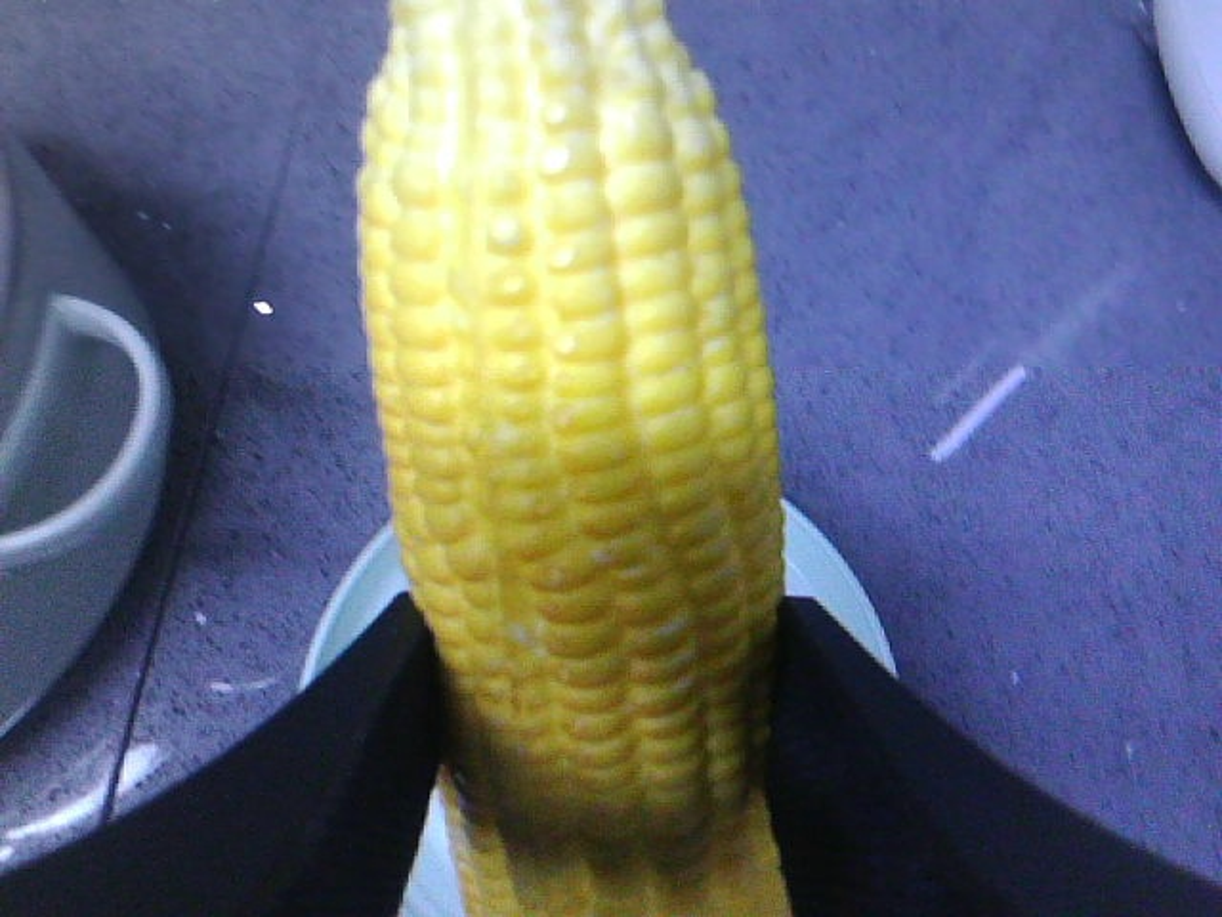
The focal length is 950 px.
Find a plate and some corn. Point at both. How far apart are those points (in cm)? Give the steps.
Plate: at (816, 572), depth ~ 34.1 cm
Corn: at (566, 314), depth ~ 9.0 cm
Difference in the image plane ~ 9.9 cm
Depth difference = 34.1 - 9.0 = 25.1 cm
Straight-line distance = sqrt(difference in the image plane**2 + depth difference**2) = sqrt(9.9**2 + 25.1**2) = 27.0 cm
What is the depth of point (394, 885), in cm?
8.9
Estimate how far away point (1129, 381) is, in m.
0.420
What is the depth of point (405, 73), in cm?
8.9
